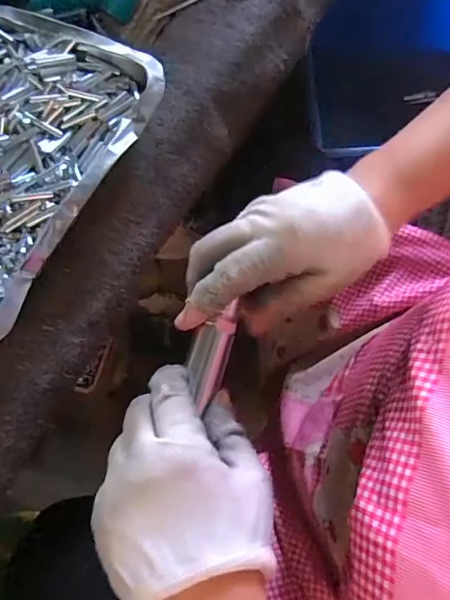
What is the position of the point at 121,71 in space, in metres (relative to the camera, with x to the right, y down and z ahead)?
(-0.078, -0.169, 0.347)

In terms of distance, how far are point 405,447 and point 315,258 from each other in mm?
110

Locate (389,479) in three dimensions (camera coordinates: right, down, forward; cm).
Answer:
(8.3, 9.2, 22.4)

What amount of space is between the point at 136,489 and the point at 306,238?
0.15 metres

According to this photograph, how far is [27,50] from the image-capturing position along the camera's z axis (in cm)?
35.0

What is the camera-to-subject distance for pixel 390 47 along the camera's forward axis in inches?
32.17

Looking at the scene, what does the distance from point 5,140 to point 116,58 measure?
10.2 cm

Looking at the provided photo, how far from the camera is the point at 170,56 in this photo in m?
0.39

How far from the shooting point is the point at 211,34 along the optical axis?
398 mm

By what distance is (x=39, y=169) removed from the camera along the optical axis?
31.9 cm

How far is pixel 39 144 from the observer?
1.076 feet

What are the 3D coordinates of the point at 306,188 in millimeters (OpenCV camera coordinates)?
(49, -64, 273)

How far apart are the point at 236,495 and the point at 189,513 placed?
1.01 inches

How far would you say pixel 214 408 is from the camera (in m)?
0.25

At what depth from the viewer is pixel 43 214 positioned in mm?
307

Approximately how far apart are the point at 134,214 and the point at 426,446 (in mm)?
249

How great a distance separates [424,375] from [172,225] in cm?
21.5

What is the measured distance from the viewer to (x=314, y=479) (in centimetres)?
36.2
